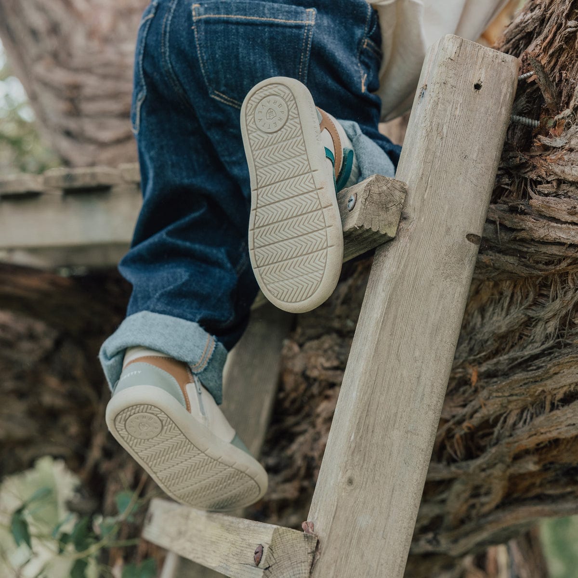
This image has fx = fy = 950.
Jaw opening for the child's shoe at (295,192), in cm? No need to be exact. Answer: That'd be about 7 cm.
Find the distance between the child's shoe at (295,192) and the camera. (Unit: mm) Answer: 646 mm, roughly.
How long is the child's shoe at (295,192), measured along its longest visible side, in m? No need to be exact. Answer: Roughly 0.16 m.
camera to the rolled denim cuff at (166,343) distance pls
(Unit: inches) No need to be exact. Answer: Estimated at 28 in.
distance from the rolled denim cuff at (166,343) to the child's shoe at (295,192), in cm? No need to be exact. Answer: Around 16 cm.
